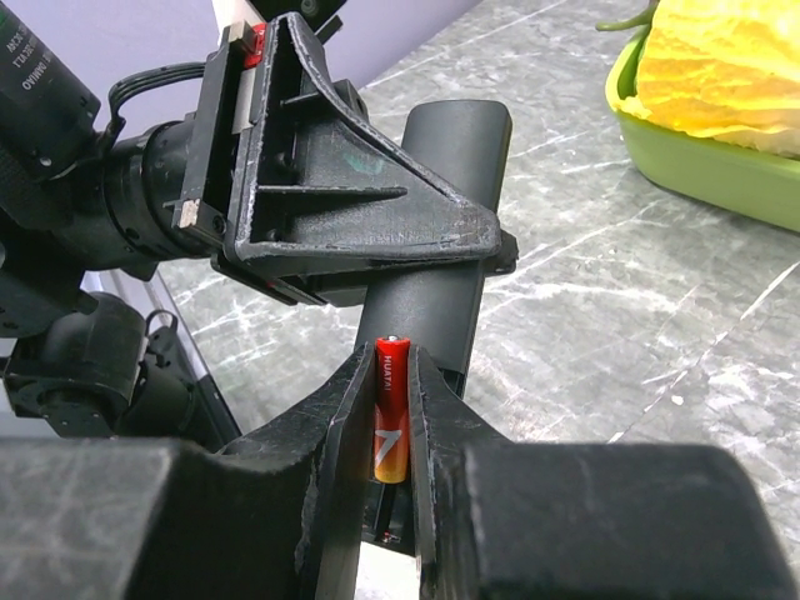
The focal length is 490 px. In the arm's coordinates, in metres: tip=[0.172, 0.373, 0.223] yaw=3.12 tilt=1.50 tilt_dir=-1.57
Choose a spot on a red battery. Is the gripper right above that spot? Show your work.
Red battery: pixel (393, 430)
Going straight down, the gripper lands at: (391, 358)
Offset right in the picture ≈ -0.001 m
Offset up in the picture ≈ -0.021 m
Picture right, in the arm's axes = (cos(yaw), sin(yaw)) = (cos(3.12), sin(3.12)) = (-1.000, 0.022)
Picture up, in the arm's axes = (-sin(yaw), cos(yaw)) = (-0.022, -1.000)
Move = offset right × picture right + offset up × picture up = -0.001 × (-1.000, 0.022) + (-0.021) × (-0.022, -1.000) = (0.001, 0.021) m
Target = tip + move = (0.172, 0.373) + (0.001, 0.021) = (0.173, 0.394) m
Length of the move = √(0.001² + 0.021²) = 0.021 m
Lined up (within 0.02 m)? 0.021 ≥ 0.02, so no
